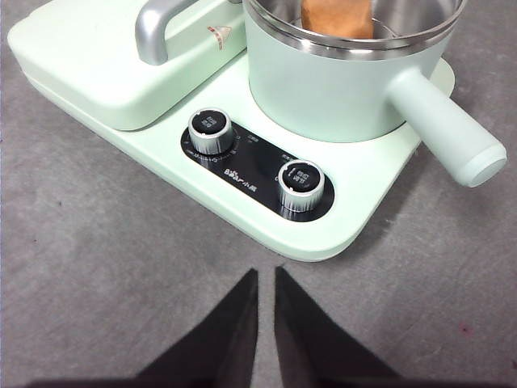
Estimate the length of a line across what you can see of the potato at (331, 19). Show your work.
Physical size ≈ 5.2 cm
Edge pixels: (302, 19), (371, 19)
Apparent size = 371 − 302 = 69 px
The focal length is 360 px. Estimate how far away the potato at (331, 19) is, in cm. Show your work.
Distance = focal length × physical size / apparent size = 360 × 5.2 / 69 = 27.1 cm
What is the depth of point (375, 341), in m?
0.266
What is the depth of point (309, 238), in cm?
25.0
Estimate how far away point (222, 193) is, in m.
0.269
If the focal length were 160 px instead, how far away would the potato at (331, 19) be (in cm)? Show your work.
Distance = focal length × physical size / apparent size = 160 × 5.2 / 69 = 12.1 cm
